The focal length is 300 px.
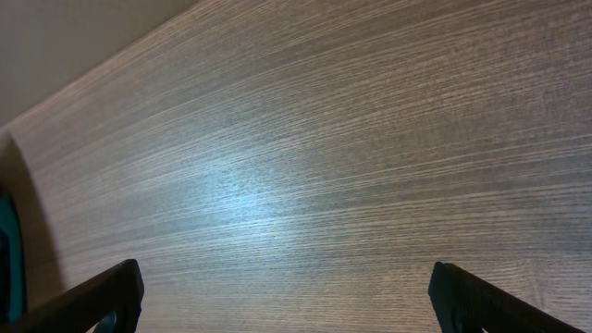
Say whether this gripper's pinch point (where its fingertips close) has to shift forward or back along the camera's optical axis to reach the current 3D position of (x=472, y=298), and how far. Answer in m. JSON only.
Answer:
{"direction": "back", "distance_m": 0.020}

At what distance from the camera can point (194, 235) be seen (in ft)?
1.009

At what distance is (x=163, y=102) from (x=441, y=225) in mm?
298

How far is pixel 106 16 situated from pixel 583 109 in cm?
43.6

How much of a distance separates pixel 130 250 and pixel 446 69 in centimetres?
37.1

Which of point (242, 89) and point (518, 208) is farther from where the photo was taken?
point (242, 89)

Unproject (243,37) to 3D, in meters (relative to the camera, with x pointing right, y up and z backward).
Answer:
(-0.047, 0.122, -0.284)

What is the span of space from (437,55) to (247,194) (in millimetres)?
191

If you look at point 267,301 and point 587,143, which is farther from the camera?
point 267,301

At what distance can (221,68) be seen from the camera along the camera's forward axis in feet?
0.969

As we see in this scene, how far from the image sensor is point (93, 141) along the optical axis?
388 mm

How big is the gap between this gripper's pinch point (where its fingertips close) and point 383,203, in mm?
147

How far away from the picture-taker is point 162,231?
329 mm

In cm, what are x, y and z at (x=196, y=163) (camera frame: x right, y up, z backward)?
(-9.9, 0.2, -30.9)

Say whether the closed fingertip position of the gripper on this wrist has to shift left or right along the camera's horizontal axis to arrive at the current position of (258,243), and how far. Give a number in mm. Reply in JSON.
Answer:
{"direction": "left", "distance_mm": 31}

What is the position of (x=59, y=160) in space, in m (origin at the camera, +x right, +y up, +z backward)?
(-0.333, 0.007, -0.423)

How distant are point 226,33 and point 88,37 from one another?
0.623 ft

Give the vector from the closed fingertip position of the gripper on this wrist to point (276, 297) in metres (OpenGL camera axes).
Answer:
(-0.015, -0.082, -0.169)

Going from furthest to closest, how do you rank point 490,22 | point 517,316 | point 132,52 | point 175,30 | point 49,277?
1. point 49,277
2. point 132,52
3. point 175,30
4. point 490,22
5. point 517,316

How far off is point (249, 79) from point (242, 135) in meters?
0.053

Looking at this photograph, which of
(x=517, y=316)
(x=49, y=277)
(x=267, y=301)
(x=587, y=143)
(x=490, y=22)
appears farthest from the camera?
(x=49, y=277)

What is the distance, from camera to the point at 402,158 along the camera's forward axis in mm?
220

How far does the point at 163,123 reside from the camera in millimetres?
331

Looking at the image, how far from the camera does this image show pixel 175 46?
324 mm

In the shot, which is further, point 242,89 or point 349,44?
point 242,89

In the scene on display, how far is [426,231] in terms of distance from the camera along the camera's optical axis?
21.1cm

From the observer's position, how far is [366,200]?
0.231 metres
